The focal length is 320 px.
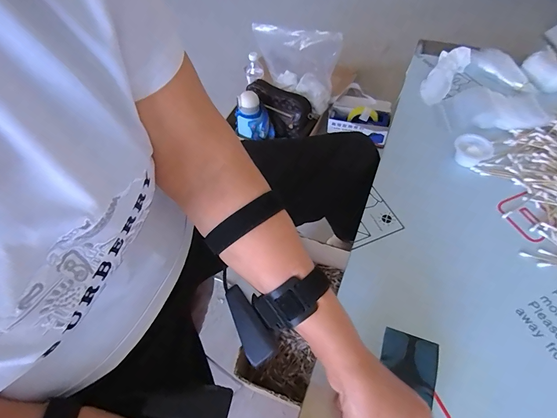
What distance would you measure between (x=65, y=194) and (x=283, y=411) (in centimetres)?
72.2

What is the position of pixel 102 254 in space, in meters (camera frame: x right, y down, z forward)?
(-0.110, 0.028, 0.199)

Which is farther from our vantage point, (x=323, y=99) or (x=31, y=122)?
(x=323, y=99)

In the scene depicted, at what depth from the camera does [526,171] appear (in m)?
0.476

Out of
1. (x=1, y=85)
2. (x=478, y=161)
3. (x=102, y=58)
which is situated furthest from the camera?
(x=478, y=161)

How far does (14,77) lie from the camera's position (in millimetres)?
144

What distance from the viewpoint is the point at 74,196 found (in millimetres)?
172

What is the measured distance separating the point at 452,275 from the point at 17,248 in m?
0.460

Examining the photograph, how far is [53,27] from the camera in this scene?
0.491 ft

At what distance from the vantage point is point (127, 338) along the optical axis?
28.8cm

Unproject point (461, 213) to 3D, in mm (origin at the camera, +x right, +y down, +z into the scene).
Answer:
(266, 7, 462)

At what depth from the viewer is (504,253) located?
41.9 centimetres

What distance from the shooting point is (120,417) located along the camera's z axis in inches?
10.49

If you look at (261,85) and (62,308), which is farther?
(261,85)

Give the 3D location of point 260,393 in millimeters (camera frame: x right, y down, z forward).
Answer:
(-40, 426, 734)

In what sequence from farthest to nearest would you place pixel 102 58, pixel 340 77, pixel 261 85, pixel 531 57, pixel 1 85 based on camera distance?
pixel 340 77
pixel 261 85
pixel 531 57
pixel 102 58
pixel 1 85

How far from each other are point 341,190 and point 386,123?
1.880 ft

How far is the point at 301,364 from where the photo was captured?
0.703 metres

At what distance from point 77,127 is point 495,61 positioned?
28.45 inches

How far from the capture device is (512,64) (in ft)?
1.953

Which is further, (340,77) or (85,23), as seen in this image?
(340,77)

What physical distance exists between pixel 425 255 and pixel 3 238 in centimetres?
45.9

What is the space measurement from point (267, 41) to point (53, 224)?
3.814ft
